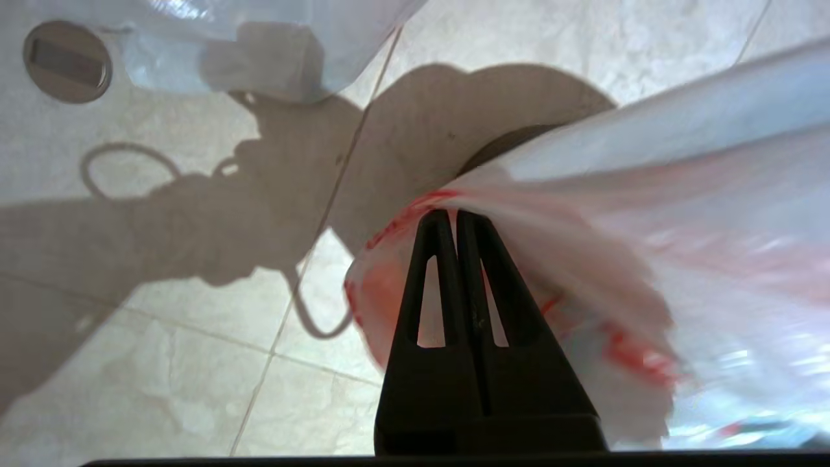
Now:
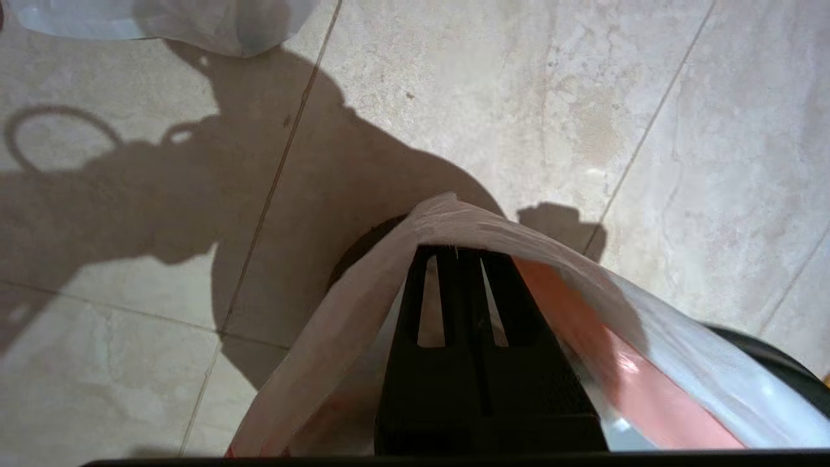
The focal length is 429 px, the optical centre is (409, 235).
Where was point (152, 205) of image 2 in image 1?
[217, 233]
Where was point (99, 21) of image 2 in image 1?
[192, 77]
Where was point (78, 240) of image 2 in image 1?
[152, 263]
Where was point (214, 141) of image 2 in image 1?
[275, 176]
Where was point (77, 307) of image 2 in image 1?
[147, 323]
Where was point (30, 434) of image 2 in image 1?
[98, 439]
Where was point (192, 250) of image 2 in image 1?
[249, 274]
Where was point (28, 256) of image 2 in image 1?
[110, 276]
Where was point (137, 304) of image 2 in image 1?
[198, 323]
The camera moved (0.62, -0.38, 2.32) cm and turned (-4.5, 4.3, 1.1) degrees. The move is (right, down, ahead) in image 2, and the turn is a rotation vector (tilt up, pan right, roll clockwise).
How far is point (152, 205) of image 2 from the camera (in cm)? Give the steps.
Match in image 1: (217, 233)
Lens distortion: small
Corrected for the turn = (217, 233) rotated by (4.5, -4.3, -1.1) degrees = (176, 203)
Disparity in x = 176 - 152 = 24 px
Pixels from centre = 176 - 409 = -233 px
Depth = (focal length · move right - pixels from centre · move ahead) / disparity = (429 · 0.62 - (-233) · 2.32) / 24 = (265.98 - (-540.56)) / 24 = 806.54 / 24 = 33.6 cm
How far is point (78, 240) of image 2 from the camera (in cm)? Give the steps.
Match in image 1: (152, 263)
Lens distortion: small
Corrected for the turn = (152, 263) rotated by (4.5, -4.3, -1.1) degrees = (107, 235)
Disparity in x = 107 - 78 = 29 px
Pixels from centre = 107 - 409 = -302 px
Depth = (focal length · move right - pixels from centre · move ahead) / disparity = (429 · 0.62 - (-302) · 2.32) / 29 = (265.98 - (-700.64)) / 29 = 966.62 / 29 = 33.3 cm
